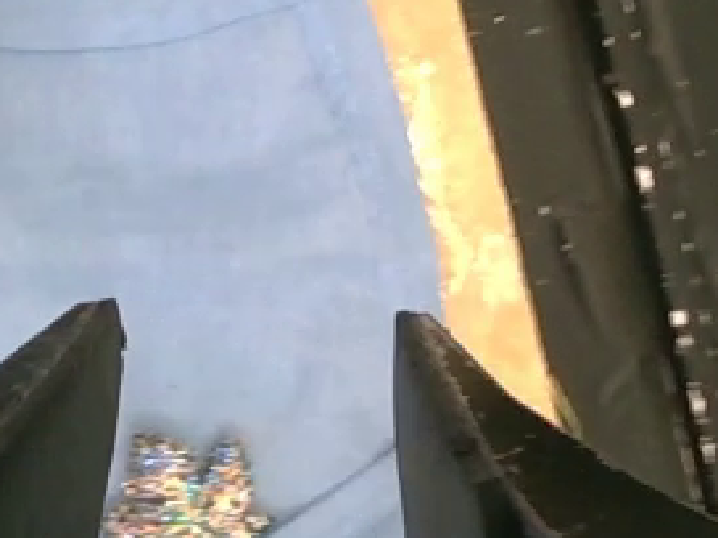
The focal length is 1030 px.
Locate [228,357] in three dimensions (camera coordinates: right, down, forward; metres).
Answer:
(-0.034, 0.023, 0.270)

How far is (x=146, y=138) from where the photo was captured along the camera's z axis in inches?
10.44

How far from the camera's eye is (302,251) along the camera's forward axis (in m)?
0.27

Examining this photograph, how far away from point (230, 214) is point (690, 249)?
13.6 cm

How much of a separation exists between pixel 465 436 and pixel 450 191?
19.8cm

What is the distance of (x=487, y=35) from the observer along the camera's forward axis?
302mm

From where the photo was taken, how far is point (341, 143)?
0.907 ft

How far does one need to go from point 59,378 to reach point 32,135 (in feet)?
0.53

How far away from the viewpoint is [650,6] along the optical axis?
301mm

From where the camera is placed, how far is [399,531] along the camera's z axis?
267mm

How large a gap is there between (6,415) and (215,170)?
0.17 m

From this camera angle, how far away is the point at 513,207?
0.30 meters

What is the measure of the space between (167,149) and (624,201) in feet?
0.45

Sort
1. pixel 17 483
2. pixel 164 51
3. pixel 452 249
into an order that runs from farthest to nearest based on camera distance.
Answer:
pixel 452 249
pixel 164 51
pixel 17 483

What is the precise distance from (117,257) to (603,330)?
14.2 centimetres

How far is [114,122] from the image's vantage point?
10.37 inches

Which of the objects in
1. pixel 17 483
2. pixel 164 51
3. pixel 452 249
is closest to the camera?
pixel 17 483

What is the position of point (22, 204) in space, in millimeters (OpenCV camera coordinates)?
(-86, -16, 257)

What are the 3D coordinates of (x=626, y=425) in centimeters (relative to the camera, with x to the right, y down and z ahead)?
(7.8, 4.5, 30.9)

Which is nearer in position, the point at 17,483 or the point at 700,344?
the point at 17,483

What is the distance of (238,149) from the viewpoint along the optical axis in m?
0.27

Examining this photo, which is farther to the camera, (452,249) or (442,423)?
(452,249)
